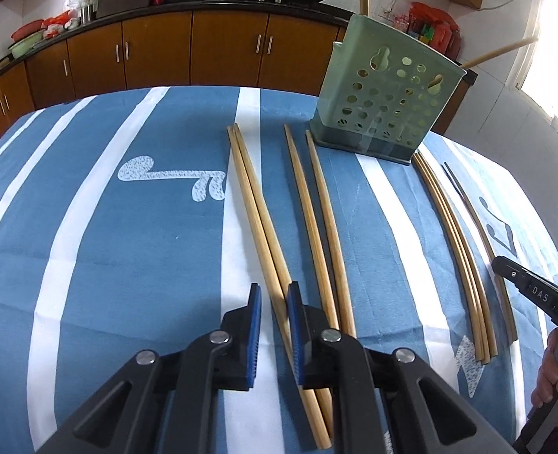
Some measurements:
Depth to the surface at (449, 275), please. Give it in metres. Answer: 0.168 metres
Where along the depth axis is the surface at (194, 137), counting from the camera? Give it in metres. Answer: 0.213 metres
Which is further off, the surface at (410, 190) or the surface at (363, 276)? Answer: The surface at (410, 190)
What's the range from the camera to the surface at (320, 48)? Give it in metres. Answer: 1.027 metres
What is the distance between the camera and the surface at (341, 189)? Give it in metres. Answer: 0.203 metres
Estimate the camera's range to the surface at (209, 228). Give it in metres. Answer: 0.154 metres
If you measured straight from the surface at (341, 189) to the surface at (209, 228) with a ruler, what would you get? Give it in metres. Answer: 0.116 metres
